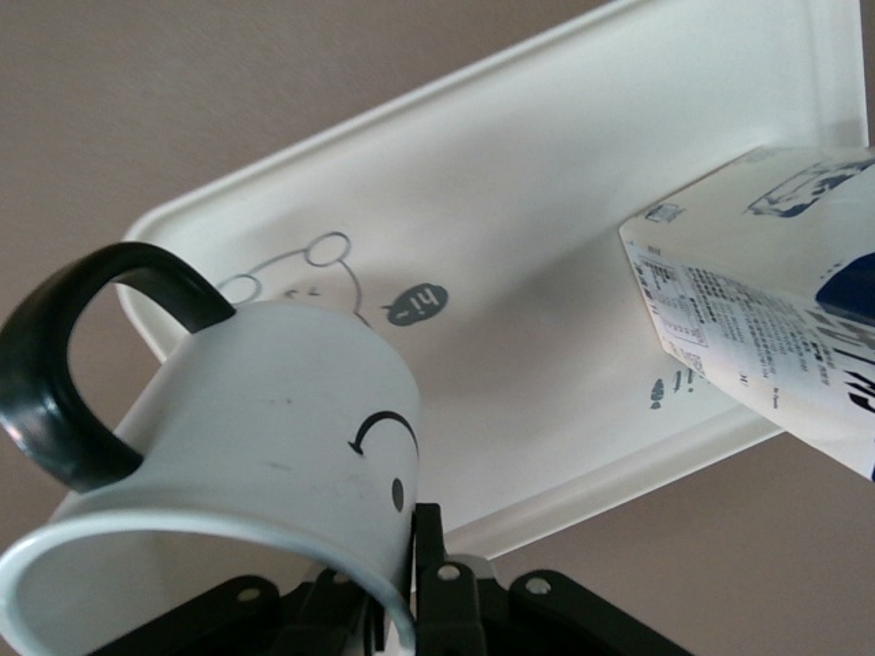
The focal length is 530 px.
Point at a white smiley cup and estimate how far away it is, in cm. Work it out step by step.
Position in the image: (263, 457)
Edges: (22, 448), (416, 448)
Span in pixels = 416 - 22 = 394 px
Actual span ≈ 8.9 cm
Depth = focal length · actual span / span in pixels = 530 · 8.9 / 394 = 12.0 cm
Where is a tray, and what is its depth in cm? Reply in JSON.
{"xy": [454, 215], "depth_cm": 22.1}
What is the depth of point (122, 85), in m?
0.191
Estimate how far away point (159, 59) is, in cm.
18.9
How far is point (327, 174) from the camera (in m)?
0.208
